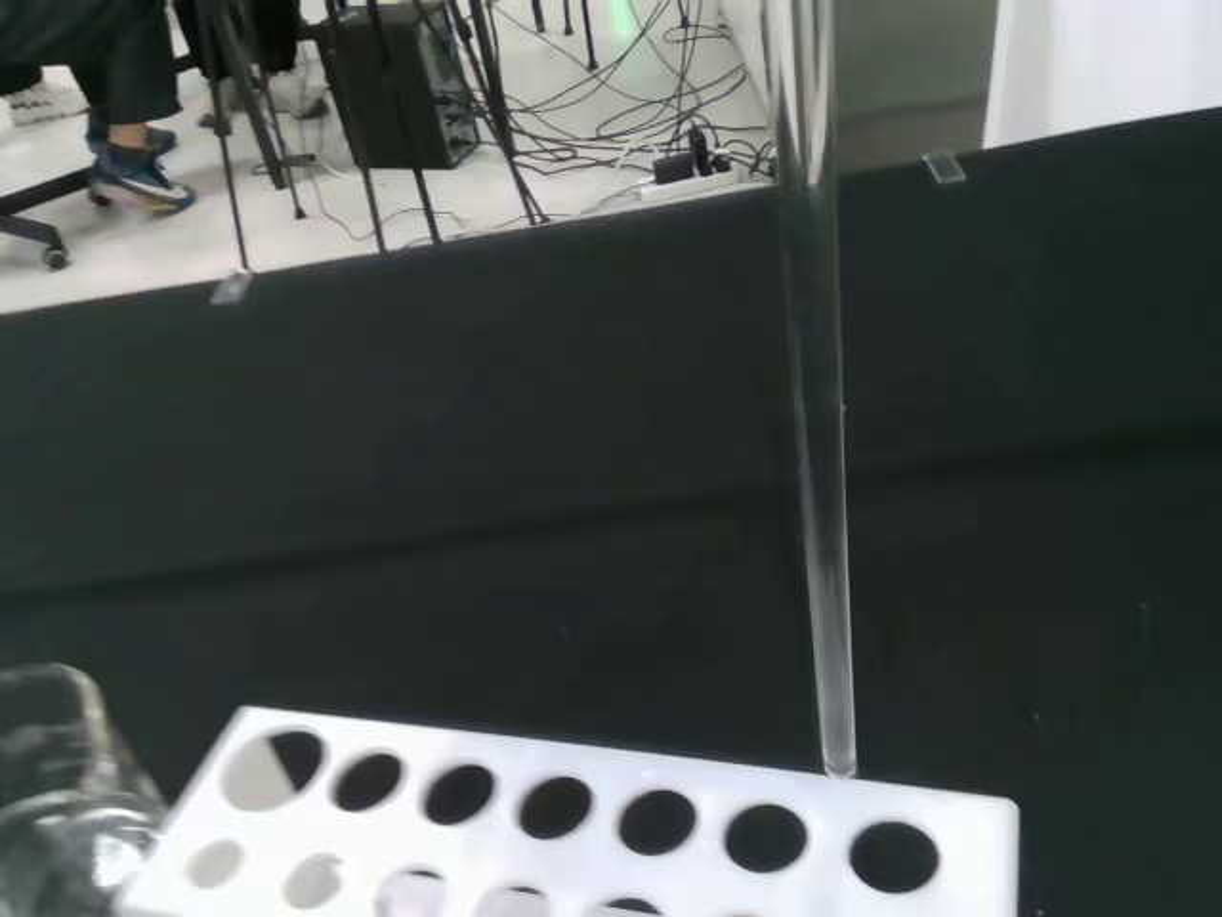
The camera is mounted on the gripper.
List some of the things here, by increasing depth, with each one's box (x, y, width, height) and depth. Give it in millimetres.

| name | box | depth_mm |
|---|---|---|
| power strip | [640, 166, 101, 38] | 2594 |
| black tripod | [199, 0, 114, 218] | 2708 |
| black computer case | [315, 0, 164, 168] | 2747 |
| black tripod | [453, 0, 63, 157] | 2753 |
| black office chair | [0, 168, 88, 103] | 2889 |
| blue sneaker | [90, 147, 107, 69] | 3034 |
| blue sneaker | [86, 109, 92, 50] | 3238 |

